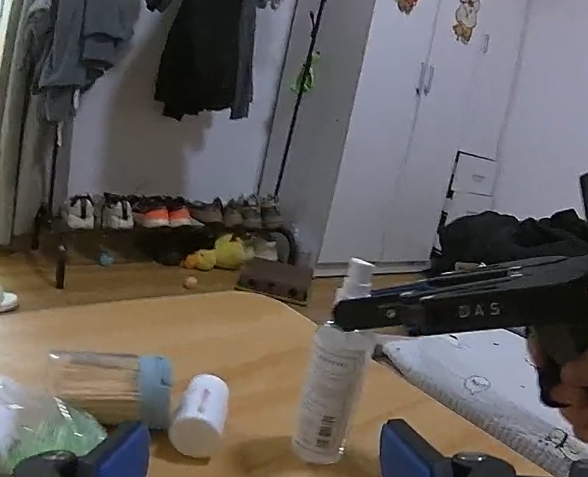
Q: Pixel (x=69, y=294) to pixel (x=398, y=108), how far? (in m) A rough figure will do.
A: Around 1.5 meters.
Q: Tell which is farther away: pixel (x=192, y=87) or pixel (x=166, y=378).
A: Pixel (x=192, y=87) sits farther back.
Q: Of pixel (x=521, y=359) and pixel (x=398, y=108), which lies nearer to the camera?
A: Pixel (x=521, y=359), it seems.
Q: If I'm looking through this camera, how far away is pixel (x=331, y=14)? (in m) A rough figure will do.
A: Maybe 2.2 meters.
